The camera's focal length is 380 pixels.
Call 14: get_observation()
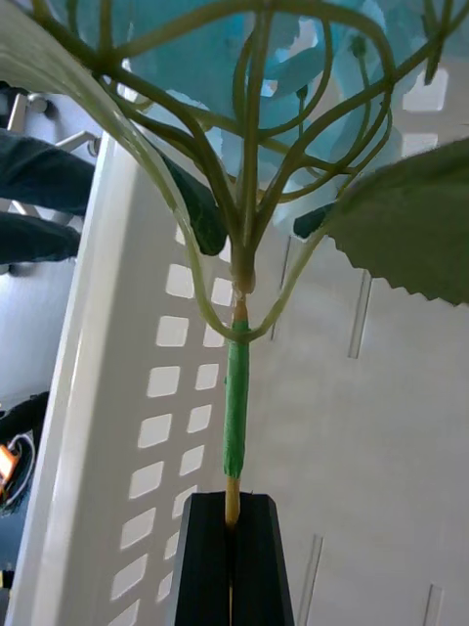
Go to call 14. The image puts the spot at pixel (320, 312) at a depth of 22.2 cm.
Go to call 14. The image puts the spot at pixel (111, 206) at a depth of 16.5 cm.
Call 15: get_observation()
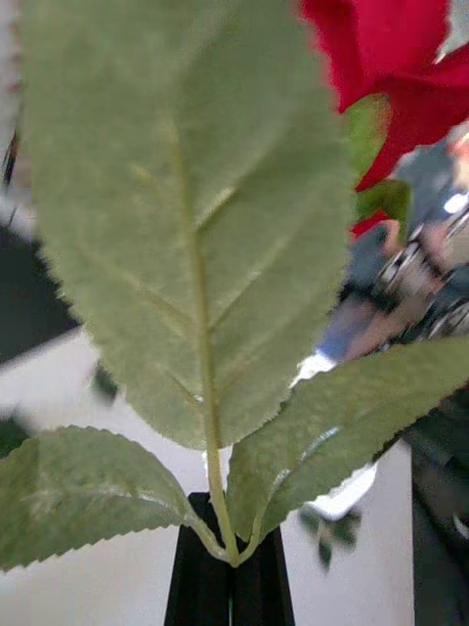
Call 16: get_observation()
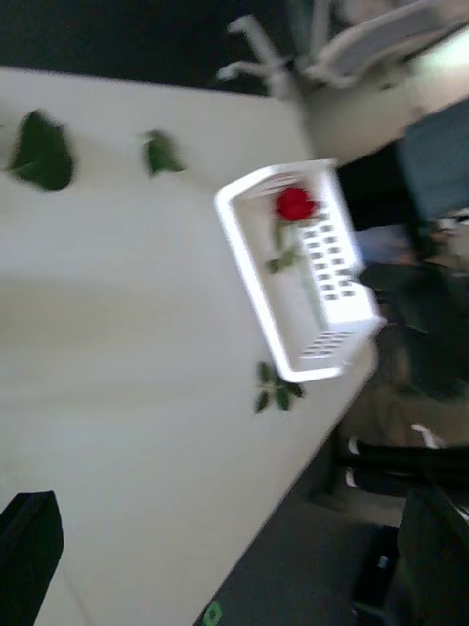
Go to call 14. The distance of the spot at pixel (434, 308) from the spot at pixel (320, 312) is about 5.9 cm.
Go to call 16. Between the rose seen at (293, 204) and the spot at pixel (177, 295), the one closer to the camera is the spot at pixel (177, 295).
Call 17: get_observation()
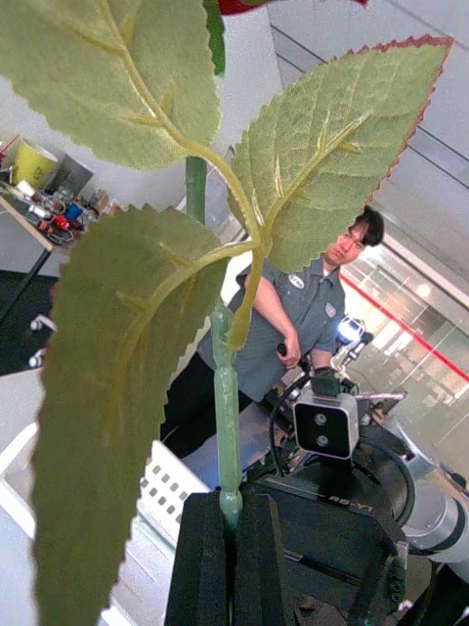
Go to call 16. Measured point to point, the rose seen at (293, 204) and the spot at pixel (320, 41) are 160.4 cm apart.
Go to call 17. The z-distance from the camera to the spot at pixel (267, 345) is 165.4 cm.
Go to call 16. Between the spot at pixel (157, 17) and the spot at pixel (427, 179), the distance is 149.9 cm.
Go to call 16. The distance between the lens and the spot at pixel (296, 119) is 96.5 cm.
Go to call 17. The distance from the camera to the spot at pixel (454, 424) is 494.9 cm.
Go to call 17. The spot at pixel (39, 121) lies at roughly 218.9 cm from the camera.
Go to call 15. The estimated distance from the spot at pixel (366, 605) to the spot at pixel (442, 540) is 175.0 cm.
